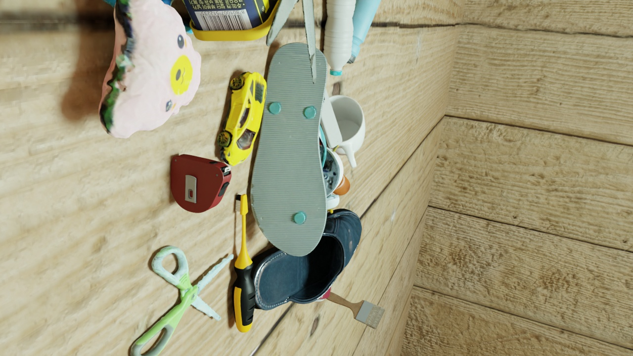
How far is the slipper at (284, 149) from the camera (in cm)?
58.6
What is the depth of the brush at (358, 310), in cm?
92.6
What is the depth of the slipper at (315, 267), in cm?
69.6
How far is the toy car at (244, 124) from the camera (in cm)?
50.3
